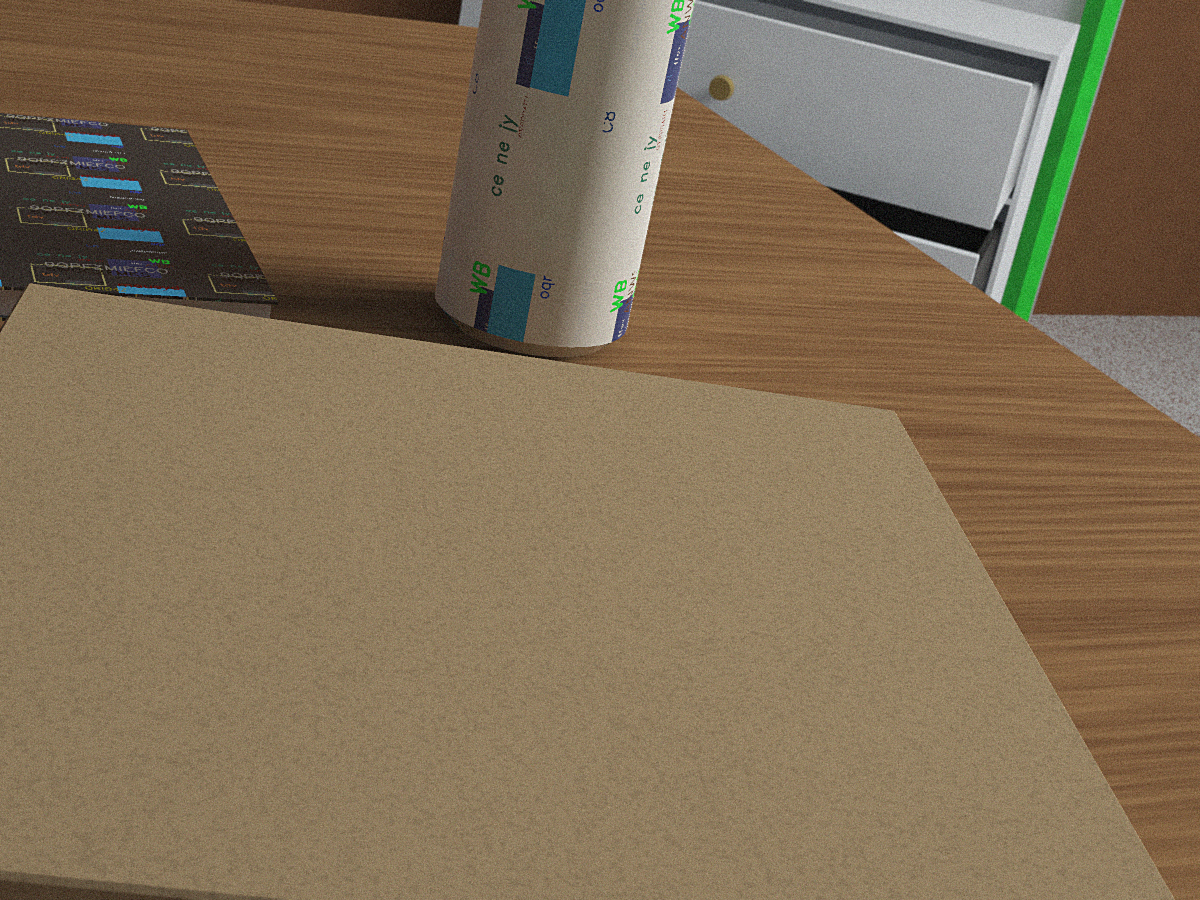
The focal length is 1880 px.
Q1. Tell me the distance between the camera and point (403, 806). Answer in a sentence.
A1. I'd say 0.259 metres.

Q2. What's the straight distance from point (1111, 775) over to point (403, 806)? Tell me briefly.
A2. About 0.220 metres, straight-line.

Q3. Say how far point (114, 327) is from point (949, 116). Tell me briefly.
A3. Approximately 1.655 metres.

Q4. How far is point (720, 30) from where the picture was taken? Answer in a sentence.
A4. The depth is 1.998 metres.

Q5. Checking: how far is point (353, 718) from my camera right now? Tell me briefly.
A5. Close to 0.277 metres.

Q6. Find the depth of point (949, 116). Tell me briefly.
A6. Depth: 1.953 metres.

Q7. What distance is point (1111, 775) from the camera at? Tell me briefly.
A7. Somewhere near 0.425 metres.

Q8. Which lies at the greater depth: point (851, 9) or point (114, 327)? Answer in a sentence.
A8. Point (851, 9) is farther.

